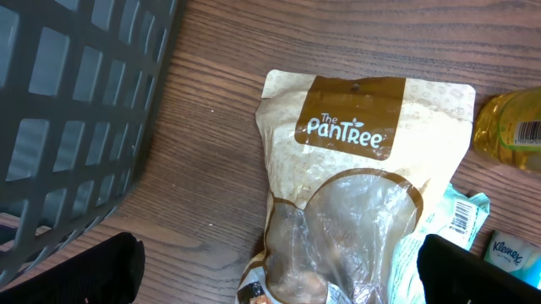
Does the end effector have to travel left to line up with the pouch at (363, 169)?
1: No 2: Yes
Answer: 1: No
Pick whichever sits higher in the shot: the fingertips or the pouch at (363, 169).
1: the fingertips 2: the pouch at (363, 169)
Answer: 2: the pouch at (363, 169)
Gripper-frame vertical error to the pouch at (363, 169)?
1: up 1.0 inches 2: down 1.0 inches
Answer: 2: down 1.0 inches
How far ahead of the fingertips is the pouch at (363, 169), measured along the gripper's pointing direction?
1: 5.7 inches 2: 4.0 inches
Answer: 2: 4.0 inches
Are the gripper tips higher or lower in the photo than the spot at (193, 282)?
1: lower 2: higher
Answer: 2: higher
